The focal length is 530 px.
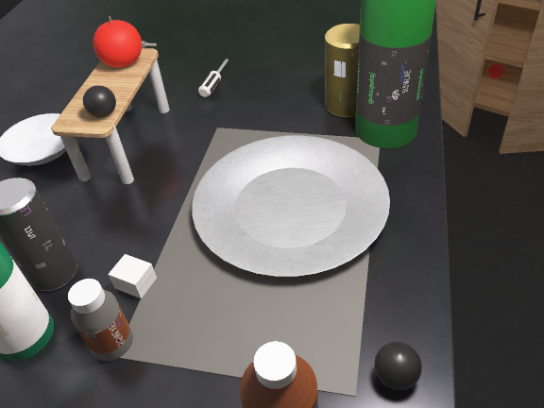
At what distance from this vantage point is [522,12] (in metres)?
1.95

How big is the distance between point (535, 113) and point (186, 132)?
1.31 meters

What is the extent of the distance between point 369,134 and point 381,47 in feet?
0.44

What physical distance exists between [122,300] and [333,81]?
41.6cm

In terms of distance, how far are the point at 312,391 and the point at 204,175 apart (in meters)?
0.37

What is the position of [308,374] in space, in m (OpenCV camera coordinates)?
(0.028, 0.129, 0.402)

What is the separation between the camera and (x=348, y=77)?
2.428 feet

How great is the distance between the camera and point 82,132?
0.65m

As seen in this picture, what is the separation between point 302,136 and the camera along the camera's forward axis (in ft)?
2.42

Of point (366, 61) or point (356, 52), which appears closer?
point (366, 61)

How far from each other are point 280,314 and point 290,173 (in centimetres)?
21.8

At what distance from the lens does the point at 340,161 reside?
70.3cm

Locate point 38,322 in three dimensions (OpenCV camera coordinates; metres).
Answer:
(-0.237, 0.120, 0.538)

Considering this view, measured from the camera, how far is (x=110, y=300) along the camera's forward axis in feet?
1.65

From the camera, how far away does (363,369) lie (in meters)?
0.51

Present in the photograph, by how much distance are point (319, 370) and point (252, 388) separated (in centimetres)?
13.8

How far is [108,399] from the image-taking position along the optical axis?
50.9 centimetres

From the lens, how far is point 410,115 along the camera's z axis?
27.63 inches

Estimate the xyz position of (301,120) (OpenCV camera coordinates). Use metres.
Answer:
(0.045, -0.127, 0.797)
